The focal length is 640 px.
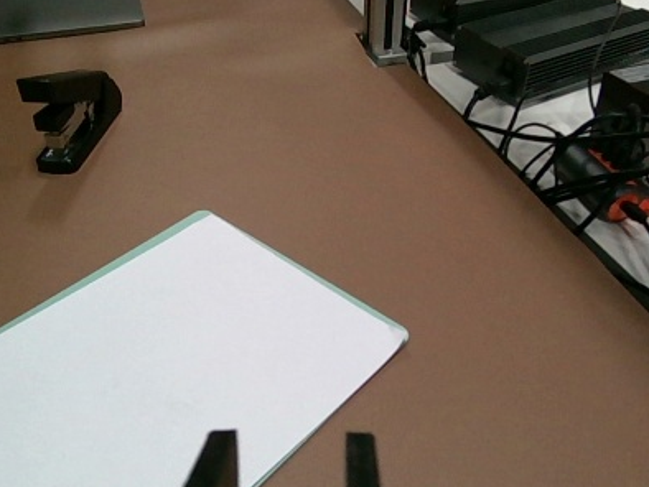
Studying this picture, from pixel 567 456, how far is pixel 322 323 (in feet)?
0.586

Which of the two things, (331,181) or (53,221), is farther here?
(331,181)

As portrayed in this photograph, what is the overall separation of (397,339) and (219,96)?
40.3cm

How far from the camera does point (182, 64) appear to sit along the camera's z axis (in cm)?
78.2

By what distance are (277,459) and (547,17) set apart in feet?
2.115

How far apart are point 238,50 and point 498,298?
51.2cm

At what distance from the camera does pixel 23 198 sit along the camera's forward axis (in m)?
0.569

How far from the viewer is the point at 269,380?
411 mm

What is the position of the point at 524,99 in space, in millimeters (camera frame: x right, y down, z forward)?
(219, -158, 692)

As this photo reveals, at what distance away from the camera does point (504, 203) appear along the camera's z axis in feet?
1.845

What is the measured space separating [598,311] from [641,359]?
48mm

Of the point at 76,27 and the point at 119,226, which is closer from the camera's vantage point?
the point at 119,226

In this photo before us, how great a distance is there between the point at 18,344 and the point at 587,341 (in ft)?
1.275

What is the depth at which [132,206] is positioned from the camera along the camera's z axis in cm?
55.9

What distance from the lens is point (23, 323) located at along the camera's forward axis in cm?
45.0

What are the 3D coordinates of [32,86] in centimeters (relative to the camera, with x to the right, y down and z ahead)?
(-25.4, -13.7, 55.5)

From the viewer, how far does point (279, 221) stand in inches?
21.34

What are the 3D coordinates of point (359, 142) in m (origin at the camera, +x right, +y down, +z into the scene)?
(0.036, -0.102, 0.640)

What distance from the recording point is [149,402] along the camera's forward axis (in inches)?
15.66

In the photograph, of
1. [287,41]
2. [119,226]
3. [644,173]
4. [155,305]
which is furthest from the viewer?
[287,41]

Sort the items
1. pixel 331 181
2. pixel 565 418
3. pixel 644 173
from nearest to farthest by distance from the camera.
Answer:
1. pixel 565 418
2. pixel 644 173
3. pixel 331 181

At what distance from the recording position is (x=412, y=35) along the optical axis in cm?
79.9

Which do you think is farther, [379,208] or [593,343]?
[379,208]
